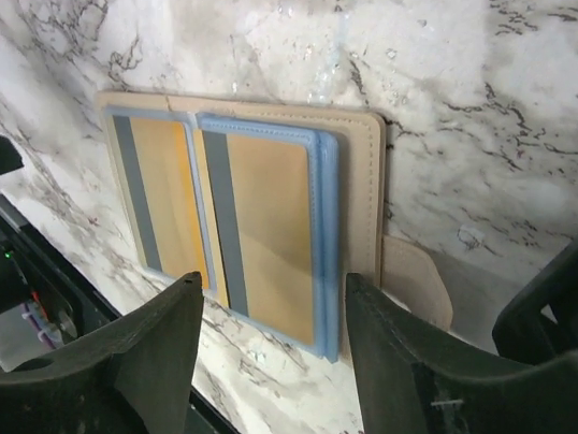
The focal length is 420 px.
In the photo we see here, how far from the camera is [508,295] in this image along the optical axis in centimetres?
12.4

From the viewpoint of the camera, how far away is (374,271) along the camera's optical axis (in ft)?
0.48

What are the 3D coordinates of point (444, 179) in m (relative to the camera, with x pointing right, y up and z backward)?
(0.045, 0.011, -0.123)

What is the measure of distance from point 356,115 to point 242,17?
5.5cm

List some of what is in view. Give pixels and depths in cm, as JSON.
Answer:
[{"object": "holder", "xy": [366, 182], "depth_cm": 13.6}]

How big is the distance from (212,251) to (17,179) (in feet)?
0.85

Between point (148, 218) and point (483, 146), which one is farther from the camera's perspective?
point (148, 218)

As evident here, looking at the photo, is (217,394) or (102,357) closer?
(102,357)

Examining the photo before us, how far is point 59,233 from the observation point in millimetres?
344

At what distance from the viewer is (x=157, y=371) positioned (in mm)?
98

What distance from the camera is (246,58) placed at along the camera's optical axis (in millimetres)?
152

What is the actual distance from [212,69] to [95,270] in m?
0.23

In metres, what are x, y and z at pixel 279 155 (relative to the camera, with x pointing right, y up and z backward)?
(-0.003, 0.021, -0.145)

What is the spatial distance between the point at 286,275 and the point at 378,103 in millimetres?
75

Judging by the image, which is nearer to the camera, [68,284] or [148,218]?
[148,218]

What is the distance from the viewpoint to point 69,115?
0.25m

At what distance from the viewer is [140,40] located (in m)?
0.18

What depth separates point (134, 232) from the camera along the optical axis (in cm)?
23.6
